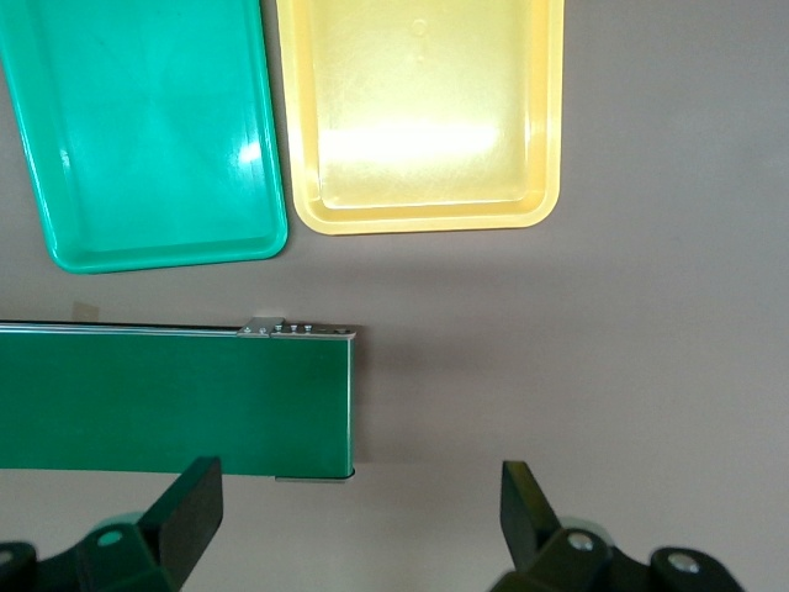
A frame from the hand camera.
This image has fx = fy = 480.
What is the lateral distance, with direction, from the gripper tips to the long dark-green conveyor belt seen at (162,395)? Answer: left by 22.1 centimetres
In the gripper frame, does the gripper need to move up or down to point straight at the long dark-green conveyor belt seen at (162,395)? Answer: down
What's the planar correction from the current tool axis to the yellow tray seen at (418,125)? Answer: right by 3.5 centimetres, up by 19.7 centimetres
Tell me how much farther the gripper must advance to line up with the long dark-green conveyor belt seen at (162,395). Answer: 30.5 centimetres
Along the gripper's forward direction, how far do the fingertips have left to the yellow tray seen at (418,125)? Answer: 34.7 centimetres
